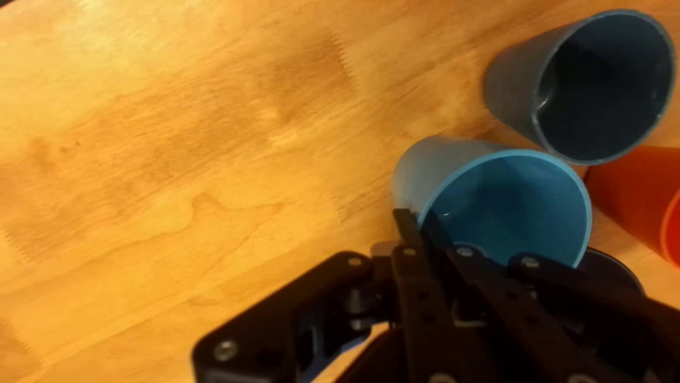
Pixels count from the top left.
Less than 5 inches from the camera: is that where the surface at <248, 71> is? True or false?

False

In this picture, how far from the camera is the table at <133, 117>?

10.3 inches

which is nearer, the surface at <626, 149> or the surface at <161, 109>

The surface at <626, 149>

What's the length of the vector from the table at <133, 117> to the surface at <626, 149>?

11.9 inches

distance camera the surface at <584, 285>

4.3 inches

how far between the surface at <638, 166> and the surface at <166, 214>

13.1 inches

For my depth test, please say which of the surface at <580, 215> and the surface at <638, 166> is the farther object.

The surface at <638, 166>

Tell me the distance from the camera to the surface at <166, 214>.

11.3 inches

